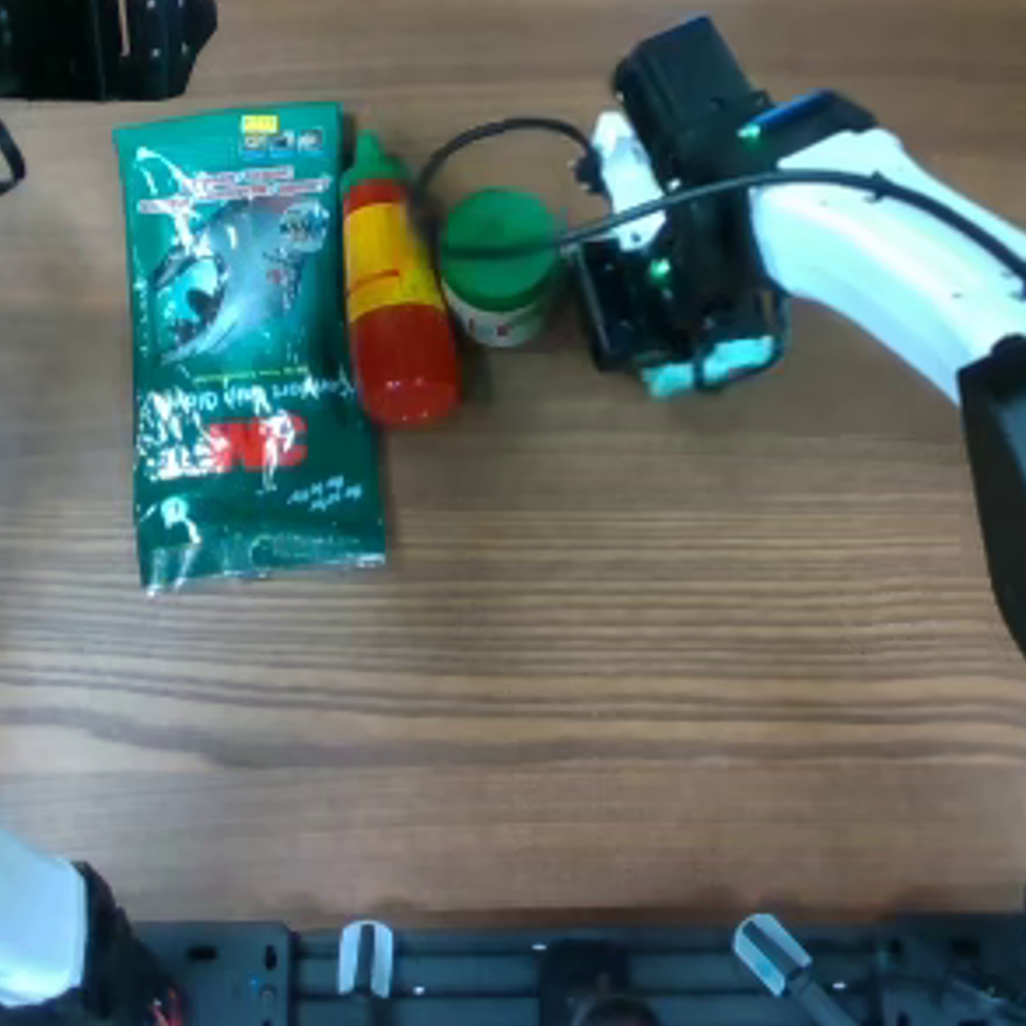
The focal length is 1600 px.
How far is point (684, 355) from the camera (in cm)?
85.4
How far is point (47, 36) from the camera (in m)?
0.69
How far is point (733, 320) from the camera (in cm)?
86.1
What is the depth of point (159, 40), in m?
0.71
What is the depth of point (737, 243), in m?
0.70
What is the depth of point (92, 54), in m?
0.70
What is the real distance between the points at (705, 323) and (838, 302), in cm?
18.5
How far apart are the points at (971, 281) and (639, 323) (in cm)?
30.3
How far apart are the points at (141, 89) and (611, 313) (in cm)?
26.6
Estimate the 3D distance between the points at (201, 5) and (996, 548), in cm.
45.0
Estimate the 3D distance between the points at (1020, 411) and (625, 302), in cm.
36.6
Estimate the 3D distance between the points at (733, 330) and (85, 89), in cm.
35.8
